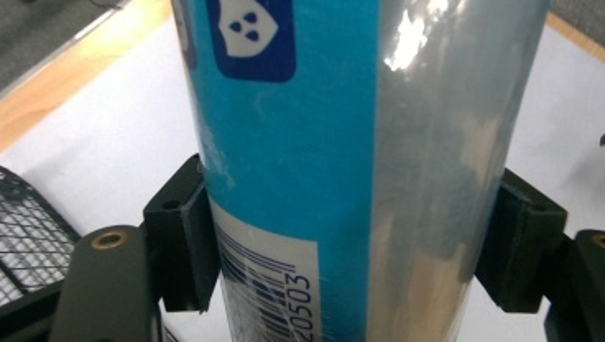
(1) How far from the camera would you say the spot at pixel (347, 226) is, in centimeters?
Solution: About 6.1cm.
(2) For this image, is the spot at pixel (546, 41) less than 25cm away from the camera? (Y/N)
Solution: N.
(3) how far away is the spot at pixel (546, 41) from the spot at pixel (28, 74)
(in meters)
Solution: About 1.294m.
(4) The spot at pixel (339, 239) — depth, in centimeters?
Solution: About 6.2cm.
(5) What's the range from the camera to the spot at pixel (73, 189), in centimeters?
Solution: About 30.4cm.
